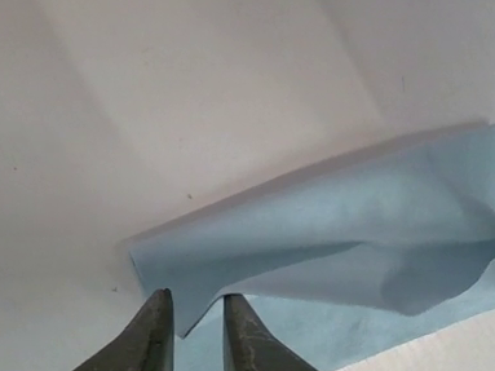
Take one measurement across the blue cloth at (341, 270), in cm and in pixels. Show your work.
Real size ≈ 6.5 cm
Endpoints: (303, 171), (373, 353)
Apparent size = √((373 - 303)² + (353 - 171)²) = 195 px
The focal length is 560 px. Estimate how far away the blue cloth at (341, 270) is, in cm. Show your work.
Distance from the camera = focal length × real size / apparent size = 560 × 6.5 / 195 = 18.7 cm
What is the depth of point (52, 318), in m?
0.171
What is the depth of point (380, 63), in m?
0.189
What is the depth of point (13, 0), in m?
0.169
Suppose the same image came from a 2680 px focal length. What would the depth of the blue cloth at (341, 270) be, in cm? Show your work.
Distance from the camera = focal length × real size / apparent size = 2680 × 6.5 / 195 = 89.3 cm
